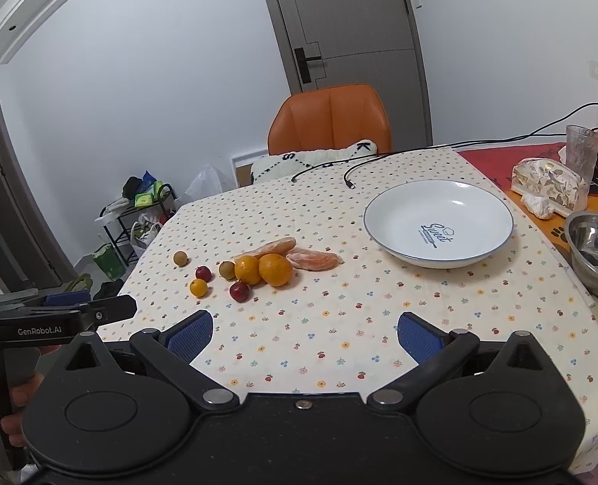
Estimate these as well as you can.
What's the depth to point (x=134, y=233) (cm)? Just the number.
181.6

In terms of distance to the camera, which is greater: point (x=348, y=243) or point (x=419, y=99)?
point (x=419, y=99)

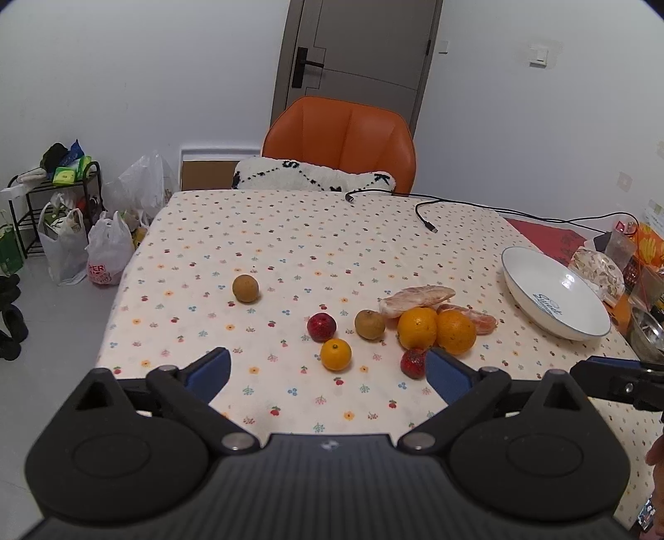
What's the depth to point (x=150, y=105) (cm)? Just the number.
124.1

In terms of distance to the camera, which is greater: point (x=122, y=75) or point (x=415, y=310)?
point (x=122, y=75)

